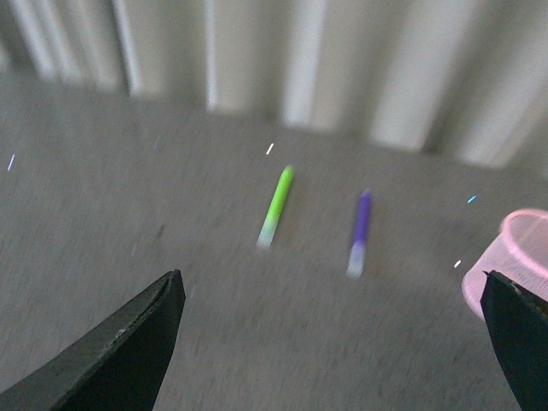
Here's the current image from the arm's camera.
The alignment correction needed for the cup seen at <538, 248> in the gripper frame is 24.9cm right and 16.2cm down.
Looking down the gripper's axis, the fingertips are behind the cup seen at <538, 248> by 23.7cm.
